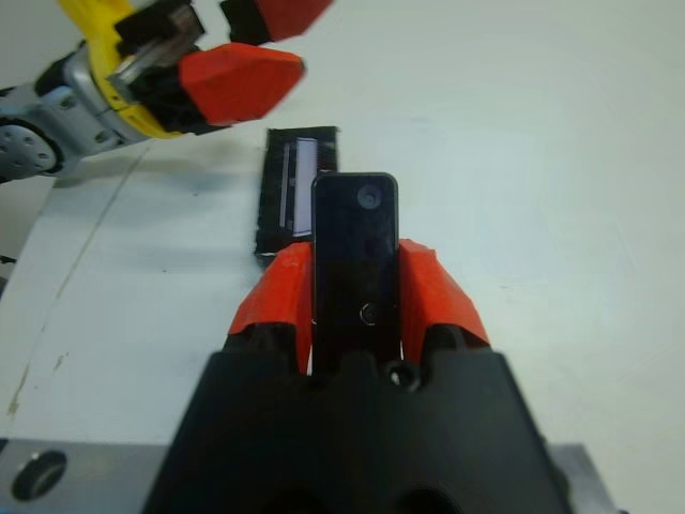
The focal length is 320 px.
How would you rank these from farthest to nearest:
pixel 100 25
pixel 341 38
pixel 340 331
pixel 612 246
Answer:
pixel 341 38 > pixel 612 246 > pixel 100 25 > pixel 340 331

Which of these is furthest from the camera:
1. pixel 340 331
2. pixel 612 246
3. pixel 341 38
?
pixel 341 38

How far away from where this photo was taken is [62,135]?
0.660ft

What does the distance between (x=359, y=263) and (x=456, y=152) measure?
0.221m

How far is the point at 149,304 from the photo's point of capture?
0.673 feet

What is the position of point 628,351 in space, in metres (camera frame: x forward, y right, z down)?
(0.194, 0.170, 0.046)

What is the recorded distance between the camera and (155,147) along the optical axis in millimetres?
279

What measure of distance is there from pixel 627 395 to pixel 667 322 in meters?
0.064

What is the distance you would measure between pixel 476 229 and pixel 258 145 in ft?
0.658

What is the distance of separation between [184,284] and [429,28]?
1.397 feet

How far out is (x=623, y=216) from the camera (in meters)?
0.247

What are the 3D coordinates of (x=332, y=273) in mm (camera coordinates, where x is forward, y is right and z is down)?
(112, -7, -1)

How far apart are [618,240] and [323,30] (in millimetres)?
395

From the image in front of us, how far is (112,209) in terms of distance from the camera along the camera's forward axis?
0.243 meters

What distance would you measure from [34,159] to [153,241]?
92 mm

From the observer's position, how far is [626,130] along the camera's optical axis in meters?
0.302

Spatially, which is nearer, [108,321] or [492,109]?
[108,321]

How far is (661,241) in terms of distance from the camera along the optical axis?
0.772 ft

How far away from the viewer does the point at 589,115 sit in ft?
1.026

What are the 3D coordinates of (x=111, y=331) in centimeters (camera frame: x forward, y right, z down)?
(19.5, -14.8, 3.3)

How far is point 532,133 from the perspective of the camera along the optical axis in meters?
0.298

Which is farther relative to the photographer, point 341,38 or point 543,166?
point 341,38

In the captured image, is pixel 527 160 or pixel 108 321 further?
pixel 527 160
